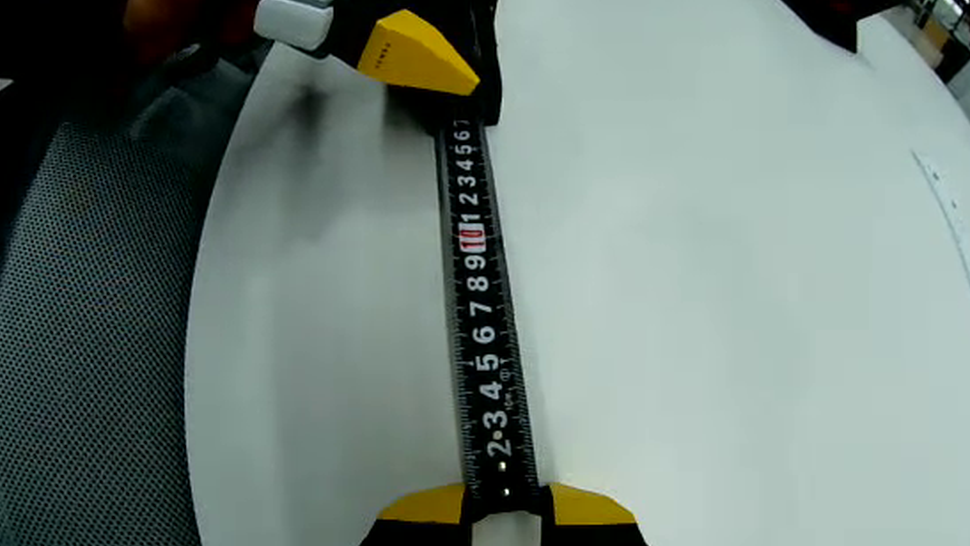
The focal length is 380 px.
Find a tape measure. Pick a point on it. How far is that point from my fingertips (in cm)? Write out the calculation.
Where the fingertips would meet: at (518, 470), depth ≈ 12.5 cm
Tape measure: at (497, 445), depth ≈ 10.8 cm
Forward = object depth - fingertip depth = 10.8 - 12.5 = -1.7 cm
Right of the fingertips ≈ -0.7 cm
Down from the fingertips ≈ -1.7 cm
Total distance = √(forward² + right² + down²) = √((-1.7)² + (-0.7)² + (-1.7)²) = 2.5 cm
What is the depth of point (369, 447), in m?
0.130
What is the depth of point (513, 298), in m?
0.145
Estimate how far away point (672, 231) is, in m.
0.150
